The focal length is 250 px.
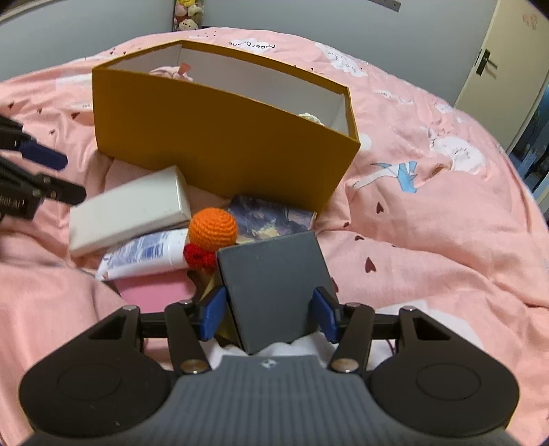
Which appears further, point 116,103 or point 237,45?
point 237,45

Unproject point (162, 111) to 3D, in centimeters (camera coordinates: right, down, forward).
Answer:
(-10.6, -11.9, 22.0)

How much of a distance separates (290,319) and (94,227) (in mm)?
230

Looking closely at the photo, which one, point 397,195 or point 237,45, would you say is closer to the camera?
point 397,195

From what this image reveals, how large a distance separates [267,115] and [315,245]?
0.120 meters

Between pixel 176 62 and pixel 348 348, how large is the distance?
0.478 metres

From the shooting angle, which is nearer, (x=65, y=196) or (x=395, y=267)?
(x=65, y=196)

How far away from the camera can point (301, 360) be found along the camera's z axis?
5.6 centimetres

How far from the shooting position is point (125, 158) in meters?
0.273

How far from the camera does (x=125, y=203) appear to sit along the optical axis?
24.1 cm

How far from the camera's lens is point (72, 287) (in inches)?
4.99

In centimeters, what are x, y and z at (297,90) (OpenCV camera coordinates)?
(4.5, -22.8, 36.8)

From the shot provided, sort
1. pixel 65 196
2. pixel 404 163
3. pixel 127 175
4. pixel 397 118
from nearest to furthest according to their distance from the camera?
pixel 65 196 → pixel 127 175 → pixel 404 163 → pixel 397 118

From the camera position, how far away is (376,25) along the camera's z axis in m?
1.410

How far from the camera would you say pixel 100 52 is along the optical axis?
112.5 centimetres

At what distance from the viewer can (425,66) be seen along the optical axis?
1.489 meters

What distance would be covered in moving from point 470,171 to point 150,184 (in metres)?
0.604

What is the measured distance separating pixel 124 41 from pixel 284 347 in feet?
7.004

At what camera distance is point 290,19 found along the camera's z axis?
157.2cm

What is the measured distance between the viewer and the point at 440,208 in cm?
24.3

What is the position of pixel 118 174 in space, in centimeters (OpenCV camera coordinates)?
(-18.4, -7.0, 27.1)

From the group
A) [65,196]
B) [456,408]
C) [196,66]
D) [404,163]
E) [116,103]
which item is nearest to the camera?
[456,408]

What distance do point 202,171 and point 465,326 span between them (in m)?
0.278
